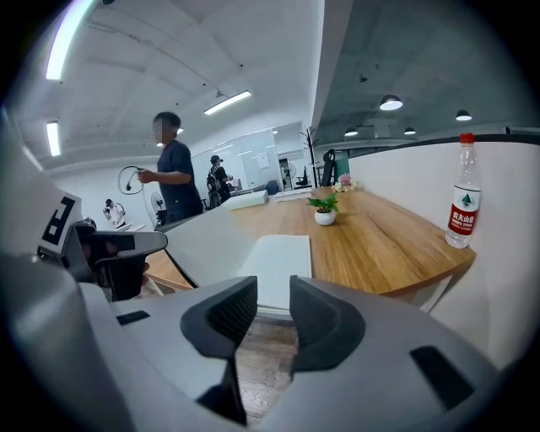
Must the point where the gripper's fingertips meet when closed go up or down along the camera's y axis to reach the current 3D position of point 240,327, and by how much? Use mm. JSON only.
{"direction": "down", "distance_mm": 31}

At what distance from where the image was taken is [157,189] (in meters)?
3.641

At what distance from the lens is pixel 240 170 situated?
3816mm

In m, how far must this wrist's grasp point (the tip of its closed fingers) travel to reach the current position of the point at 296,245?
0.198

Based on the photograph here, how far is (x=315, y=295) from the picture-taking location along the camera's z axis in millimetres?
71

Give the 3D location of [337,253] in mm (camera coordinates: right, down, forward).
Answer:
(133, 79, 241)

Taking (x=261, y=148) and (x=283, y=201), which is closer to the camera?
(x=283, y=201)

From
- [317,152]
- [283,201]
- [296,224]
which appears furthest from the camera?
[317,152]

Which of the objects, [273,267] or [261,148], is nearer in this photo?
[273,267]

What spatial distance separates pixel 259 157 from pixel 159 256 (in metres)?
3.760

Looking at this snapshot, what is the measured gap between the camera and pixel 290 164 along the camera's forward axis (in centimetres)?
430.2

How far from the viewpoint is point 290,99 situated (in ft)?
9.093

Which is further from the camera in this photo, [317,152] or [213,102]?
[317,152]

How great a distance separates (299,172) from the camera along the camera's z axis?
174.60 inches

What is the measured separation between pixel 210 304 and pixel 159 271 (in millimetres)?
395

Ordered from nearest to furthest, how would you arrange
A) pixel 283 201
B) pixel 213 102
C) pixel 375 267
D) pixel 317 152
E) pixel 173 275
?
pixel 375 267, pixel 173 275, pixel 283 201, pixel 213 102, pixel 317 152

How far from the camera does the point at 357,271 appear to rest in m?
0.184

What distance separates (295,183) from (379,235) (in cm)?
462.2

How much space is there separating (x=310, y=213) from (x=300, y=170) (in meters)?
4.278

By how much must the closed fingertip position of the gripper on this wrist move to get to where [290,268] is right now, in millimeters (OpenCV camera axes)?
(39, 46, 117)

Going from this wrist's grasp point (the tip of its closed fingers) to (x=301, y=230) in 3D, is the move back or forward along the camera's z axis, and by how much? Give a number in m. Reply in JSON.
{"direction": "forward", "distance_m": 0.265}

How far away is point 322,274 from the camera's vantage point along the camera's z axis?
201 mm

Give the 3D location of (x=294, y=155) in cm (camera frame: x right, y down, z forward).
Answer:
(74.3, -206.1, 413.8)

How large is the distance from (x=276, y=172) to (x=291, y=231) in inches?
138.60

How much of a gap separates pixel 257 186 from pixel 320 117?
2.338 m

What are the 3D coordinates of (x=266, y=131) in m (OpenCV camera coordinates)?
(-0.212, -2.481, 3.359)

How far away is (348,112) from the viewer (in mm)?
3409
